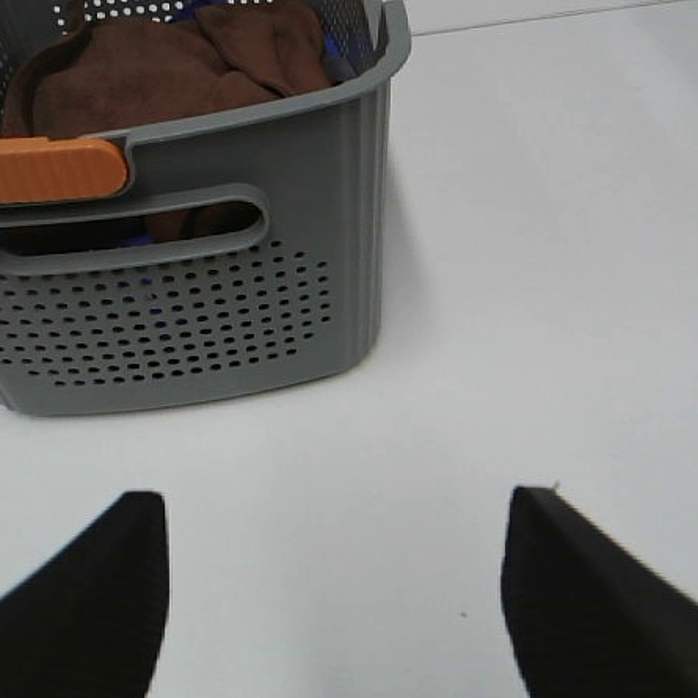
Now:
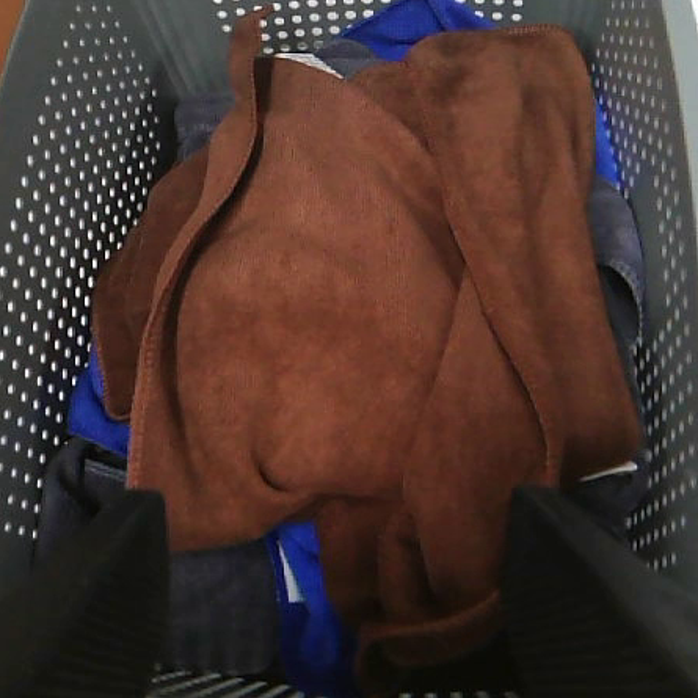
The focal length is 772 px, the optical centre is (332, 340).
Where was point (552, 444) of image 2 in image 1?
hidden
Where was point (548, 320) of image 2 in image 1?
[294, 90]
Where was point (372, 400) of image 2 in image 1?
[175, 114]
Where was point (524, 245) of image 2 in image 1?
[278, 71]
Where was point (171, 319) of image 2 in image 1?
[27, 100]
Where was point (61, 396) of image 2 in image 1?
out of view
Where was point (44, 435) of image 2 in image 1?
out of view
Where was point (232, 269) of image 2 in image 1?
[72, 75]
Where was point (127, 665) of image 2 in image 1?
on the gripper
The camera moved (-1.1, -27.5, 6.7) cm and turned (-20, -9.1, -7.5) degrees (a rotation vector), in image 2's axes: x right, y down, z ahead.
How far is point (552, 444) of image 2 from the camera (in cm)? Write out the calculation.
Match in image 1: hidden, so can't triangulate
Depth ≈ 25.5 cm
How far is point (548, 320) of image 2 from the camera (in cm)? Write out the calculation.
Match in image 1: (294, 90)
Lens distortion: small
Without the rotation = (294, 90) rotated by (20, 9.1, 7.5) degrees = (484, -261)
Parallax in y = -261 − 320 = -581 px
Pixels from centre = -261 − 340 = -601 px
Depth = (focal length × move down − pixels from centre × move ahead) ÷ parallax = (772 × (-27.5) − (-601) × 6.7) ÷ (-581) = (-21230 − (-4026.7)) ÷ (-581) = -17203.3 ÷ (-581) = 29.6 cm
